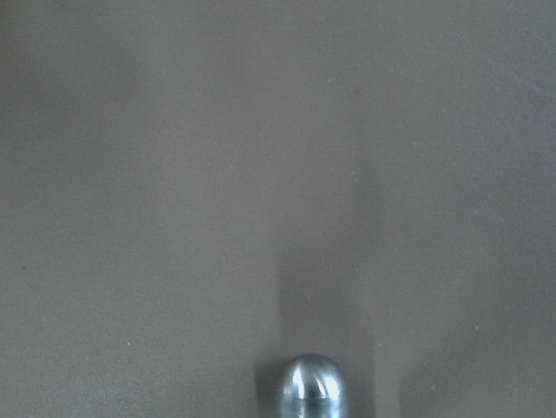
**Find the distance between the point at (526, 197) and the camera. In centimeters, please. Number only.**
14.6

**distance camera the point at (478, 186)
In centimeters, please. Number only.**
14.7

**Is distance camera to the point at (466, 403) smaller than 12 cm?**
No

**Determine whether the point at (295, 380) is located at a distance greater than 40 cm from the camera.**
No

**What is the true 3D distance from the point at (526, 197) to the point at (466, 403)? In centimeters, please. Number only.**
7.6

